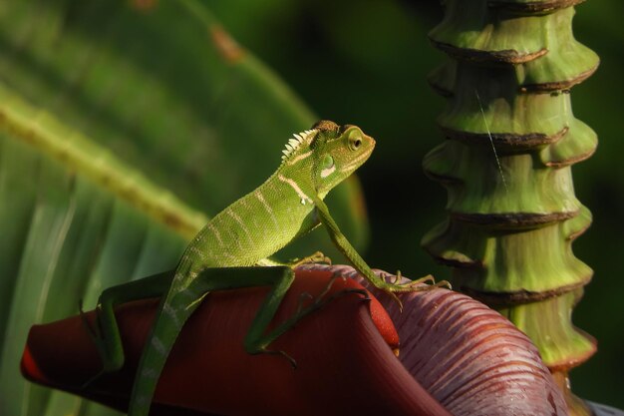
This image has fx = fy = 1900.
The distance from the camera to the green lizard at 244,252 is 0.786 metres.
